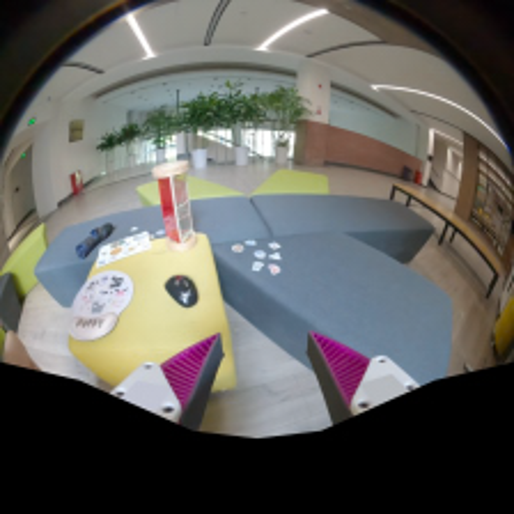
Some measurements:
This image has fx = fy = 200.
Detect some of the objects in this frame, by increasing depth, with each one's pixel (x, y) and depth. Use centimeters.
- black computer mouse: [180, 287], 40.1 cm
- red wooden hourglass: [177, 216], 49.4 cm
- blue-gray ottoman: [340, 287], 50.8 cm
- blue-gray ottoman: [391, 228], 87.2 cm
- lime green ottoman: [198, 189], 117.1 cm
- lime green ottoman: [292, 182], 137.8 cm
- green potted plant: [203, 113], 293.7 cm
- green potted plant: [237, 108], 311.9 cm
- green potted plant: [285, 106], 331.5 cm
- green potted plant: [108, 141], 400.4 cm
- green potted plant: [127, 136], 418.3 cm
- green potted plant: [159, 125], 436.4 cm

